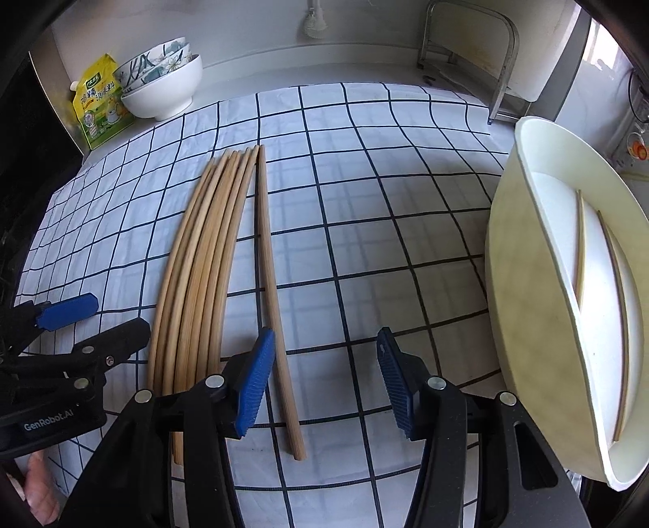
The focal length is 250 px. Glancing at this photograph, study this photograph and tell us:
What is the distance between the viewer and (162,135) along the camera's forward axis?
0.217 m

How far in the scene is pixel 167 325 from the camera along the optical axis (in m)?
0.130

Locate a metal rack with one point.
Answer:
[511, 54]

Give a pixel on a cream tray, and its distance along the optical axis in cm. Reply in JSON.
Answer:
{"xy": [523, 284], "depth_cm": 8.3}

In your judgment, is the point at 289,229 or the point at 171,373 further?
the point at 289,229

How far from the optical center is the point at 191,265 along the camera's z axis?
0.478 ft

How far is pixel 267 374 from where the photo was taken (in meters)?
0.102

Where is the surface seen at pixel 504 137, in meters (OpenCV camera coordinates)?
(0.230, -0.179, 0.220)

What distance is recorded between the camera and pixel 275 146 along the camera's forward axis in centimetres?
20.3

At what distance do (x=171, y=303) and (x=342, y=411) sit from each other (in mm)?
121

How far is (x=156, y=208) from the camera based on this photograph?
7.04 inches

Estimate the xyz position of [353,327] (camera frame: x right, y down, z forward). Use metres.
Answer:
(0.015, 0.028, 0.134)

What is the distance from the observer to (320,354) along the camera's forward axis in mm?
129

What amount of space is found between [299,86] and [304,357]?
266mm

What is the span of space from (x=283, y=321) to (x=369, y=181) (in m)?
0.120

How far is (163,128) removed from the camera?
8.53 inches

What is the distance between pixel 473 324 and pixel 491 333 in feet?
0.048

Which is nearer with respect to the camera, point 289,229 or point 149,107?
point 289,229

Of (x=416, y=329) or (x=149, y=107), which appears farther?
(x=149, y=107)
